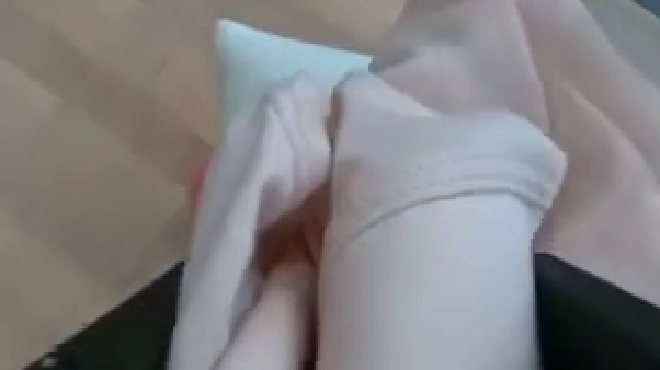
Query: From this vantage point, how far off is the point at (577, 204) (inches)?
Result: 5.5
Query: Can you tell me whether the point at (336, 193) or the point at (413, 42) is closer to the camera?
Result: point at (336, 193)
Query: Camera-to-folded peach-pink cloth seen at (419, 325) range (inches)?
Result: 3.3
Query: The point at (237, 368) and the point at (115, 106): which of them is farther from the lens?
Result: point at (115, 106)
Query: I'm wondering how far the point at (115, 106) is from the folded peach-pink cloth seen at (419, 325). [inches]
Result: 7.2
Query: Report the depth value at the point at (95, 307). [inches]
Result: 9.1
